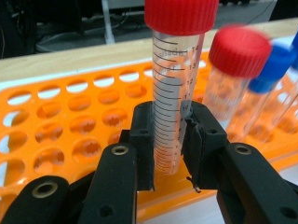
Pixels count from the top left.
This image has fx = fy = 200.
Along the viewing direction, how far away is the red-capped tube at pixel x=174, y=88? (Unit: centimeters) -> Roughly 6.7 centimetres
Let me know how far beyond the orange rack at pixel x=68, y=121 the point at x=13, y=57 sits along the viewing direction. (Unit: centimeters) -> Roughly 107.6 centimetres
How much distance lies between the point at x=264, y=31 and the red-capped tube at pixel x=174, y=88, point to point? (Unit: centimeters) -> Roughly 42.9 centimetres
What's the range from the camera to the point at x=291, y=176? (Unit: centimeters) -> Roughly 16.5 centimetres
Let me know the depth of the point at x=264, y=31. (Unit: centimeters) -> Roughly 40.0 centimetres
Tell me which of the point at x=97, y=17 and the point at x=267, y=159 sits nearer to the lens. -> The point at x=267, y=159
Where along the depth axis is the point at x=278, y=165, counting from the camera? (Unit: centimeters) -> Roughly 14.9 centimetres
